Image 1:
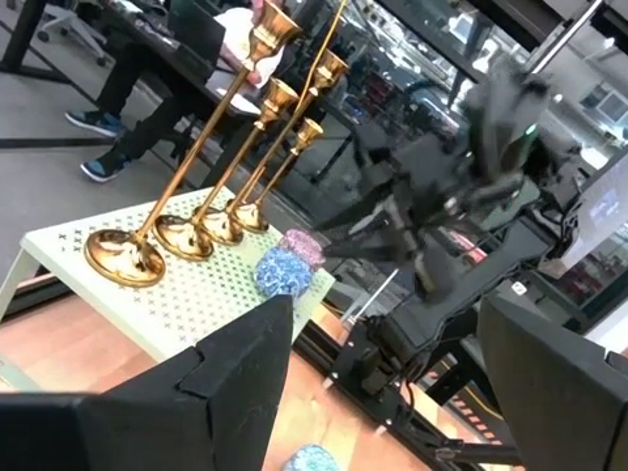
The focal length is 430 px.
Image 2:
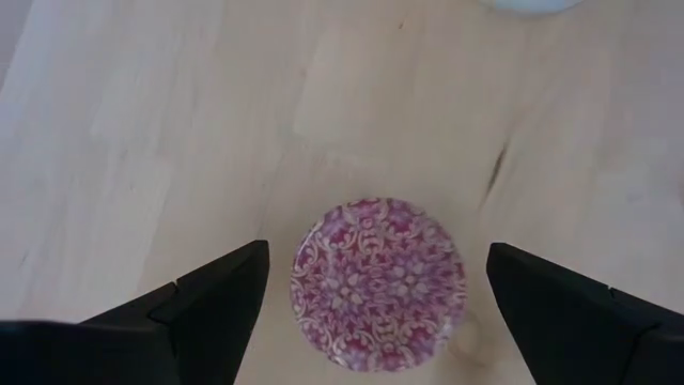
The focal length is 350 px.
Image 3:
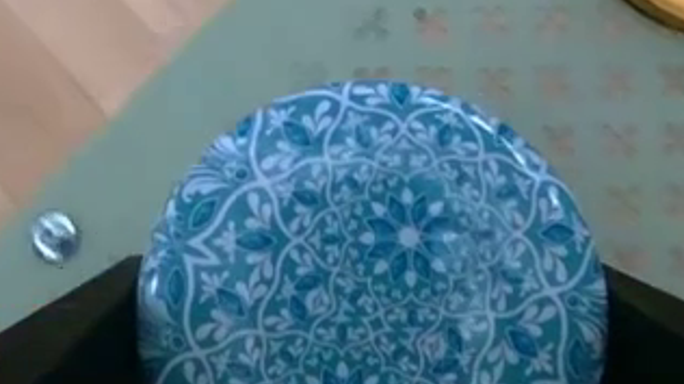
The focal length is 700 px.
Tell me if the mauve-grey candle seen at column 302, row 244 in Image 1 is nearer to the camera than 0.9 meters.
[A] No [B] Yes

B

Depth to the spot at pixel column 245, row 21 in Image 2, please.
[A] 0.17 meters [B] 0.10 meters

A

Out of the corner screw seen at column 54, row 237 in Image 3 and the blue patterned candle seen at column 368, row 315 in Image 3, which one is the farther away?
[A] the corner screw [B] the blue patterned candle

A

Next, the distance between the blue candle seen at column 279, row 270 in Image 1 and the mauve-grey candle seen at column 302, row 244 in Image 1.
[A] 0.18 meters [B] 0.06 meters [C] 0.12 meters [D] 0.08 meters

D

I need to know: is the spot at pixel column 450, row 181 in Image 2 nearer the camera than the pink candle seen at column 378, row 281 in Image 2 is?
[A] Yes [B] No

B

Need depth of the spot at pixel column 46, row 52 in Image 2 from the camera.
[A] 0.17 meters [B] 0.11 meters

A

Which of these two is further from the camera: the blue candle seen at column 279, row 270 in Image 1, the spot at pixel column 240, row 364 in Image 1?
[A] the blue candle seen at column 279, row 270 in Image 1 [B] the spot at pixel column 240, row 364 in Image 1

A

